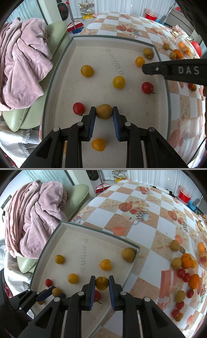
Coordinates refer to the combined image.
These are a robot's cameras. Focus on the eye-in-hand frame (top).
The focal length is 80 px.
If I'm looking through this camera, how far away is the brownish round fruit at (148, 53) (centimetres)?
about 15.9 cm

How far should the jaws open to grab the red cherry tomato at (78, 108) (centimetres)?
about 2.1 cm

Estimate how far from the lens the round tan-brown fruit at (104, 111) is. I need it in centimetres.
about 10.9 cm

